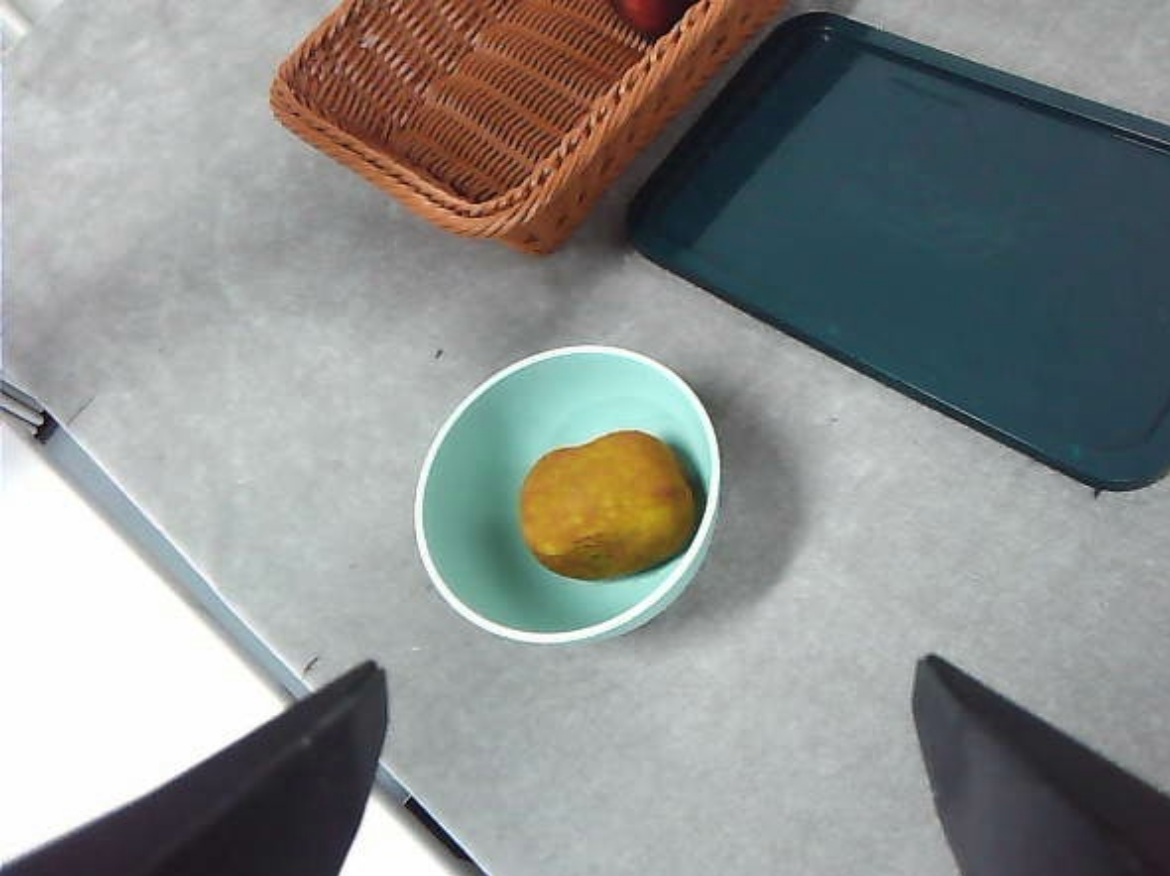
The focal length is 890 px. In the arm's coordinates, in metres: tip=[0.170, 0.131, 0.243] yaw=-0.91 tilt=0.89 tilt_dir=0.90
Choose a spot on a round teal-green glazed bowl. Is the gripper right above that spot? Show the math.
Round teal-green glazed bowl: at (478, 575)
Where the gripper would land: (826, 848)
Offset right in the image ≈ -0.125 m
Offset up in the image ≈ 0.098 m
Image right, in the arm's axes = (cos(yaw), sin(yaw)) = (cos(-0.91), sin(-0.91)) = (0.614, -0.790)
Image up, in the arm's axes = (-sin(yaw), cos(yaw)) = (0.790, 0.614)
Move = offset right × image right + offset up × image up = -0.125 × (0.614, -0.790) + 0.098 × (0.790, 0.614) = (0.001, 0.159) m
New position = tip + move = (0.170, 0.131) + (0.001, 0.159) = (0.171, 0.290) m
Length of the move = √(0.001² + 0.159²) = 0.159 m
Lined up (within 0.02 m)? 0.159 ≥ 0.02, so no
